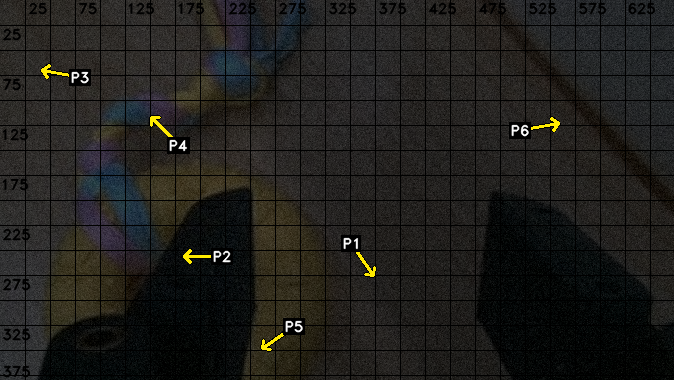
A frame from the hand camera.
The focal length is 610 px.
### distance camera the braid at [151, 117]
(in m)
0.163 m

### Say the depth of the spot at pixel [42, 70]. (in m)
0.189 m

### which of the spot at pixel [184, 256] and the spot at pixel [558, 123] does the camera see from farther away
the spot at pixel [558, 123]

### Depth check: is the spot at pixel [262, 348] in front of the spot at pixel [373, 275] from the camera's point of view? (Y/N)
Y

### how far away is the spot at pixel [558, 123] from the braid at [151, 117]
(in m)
0.114 m

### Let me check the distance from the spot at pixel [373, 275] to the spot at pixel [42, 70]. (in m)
0.122 m

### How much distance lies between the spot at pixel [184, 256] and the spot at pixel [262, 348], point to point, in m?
0.057 m

